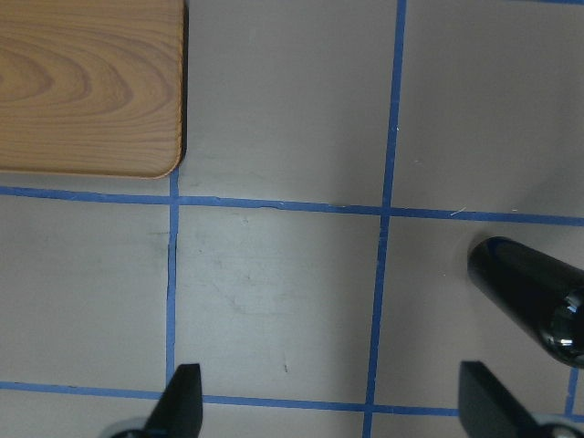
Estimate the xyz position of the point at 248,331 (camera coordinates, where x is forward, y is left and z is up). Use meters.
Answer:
(0.500, 0.056, -0.134)

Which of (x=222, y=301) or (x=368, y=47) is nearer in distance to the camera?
(x=368, y=47)

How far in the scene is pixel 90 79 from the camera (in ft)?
1.52

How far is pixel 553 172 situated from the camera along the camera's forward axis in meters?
0.47

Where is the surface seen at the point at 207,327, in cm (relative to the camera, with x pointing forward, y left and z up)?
(49.9, 10.5, -12.9)

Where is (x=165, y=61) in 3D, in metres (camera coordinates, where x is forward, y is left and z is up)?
(0.460, 0.142, 0.171)

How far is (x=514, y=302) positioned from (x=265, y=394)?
0.992 feet

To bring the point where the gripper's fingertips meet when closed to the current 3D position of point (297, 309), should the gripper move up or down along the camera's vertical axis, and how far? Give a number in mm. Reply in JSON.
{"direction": "down", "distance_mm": 49}

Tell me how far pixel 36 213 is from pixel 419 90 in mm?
455

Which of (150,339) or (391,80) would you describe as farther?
(150,339)

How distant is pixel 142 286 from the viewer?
495 millimetres

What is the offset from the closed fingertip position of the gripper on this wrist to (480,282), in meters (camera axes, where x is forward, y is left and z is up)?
(0.271, -0.177, -0.007)

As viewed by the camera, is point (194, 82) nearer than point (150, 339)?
Yes

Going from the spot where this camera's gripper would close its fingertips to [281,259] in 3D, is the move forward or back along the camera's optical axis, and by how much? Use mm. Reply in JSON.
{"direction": "forward", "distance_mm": 328}

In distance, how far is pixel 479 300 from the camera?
491 millimetres

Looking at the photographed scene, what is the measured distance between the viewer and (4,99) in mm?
467

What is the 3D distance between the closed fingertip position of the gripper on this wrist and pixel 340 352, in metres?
0.36

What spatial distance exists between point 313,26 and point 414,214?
236 millimetres

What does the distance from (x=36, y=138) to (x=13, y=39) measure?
0.355 feet

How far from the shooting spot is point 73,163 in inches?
18.70

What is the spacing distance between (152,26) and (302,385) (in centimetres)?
44.3

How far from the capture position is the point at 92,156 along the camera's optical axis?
474 mm

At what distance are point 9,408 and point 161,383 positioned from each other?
19.4 centimetres

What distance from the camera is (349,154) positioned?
47.3 cm

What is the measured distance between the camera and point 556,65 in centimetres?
45.9
